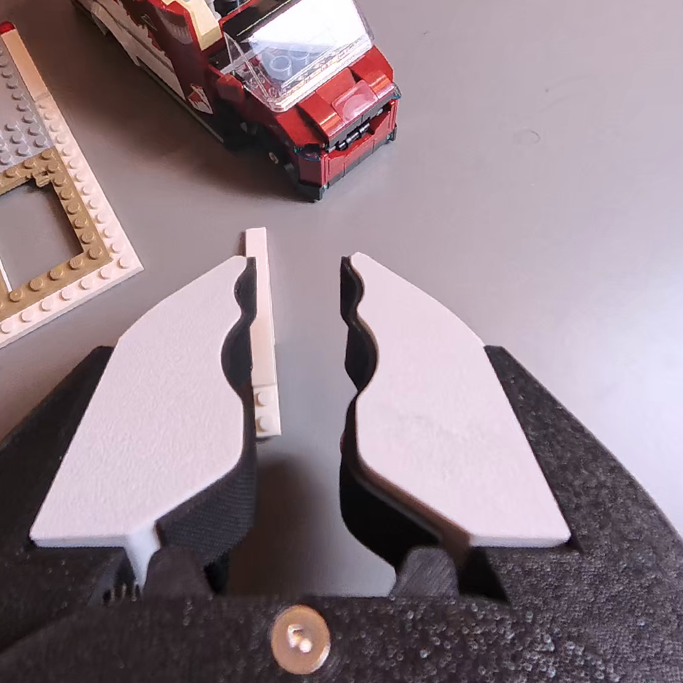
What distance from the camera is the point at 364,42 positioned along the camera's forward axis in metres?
0.166

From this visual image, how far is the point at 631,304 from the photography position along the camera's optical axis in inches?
7.19

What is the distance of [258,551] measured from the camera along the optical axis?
0.517ft

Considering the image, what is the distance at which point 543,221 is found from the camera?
0.631 feet

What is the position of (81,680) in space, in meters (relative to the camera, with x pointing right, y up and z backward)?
(-0.025, -0.032, -0.048)

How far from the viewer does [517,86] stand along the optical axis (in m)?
0.212

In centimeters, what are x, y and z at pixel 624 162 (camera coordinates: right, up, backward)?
(11.1, 7.2, -20.0)

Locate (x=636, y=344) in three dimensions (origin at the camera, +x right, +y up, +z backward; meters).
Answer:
(0.099, 0.001, -0.178)

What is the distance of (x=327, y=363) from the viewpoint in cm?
17.5

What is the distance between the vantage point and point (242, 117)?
0.183 meters

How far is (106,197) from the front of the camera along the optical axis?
0.635 feet

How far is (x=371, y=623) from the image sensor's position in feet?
0.178
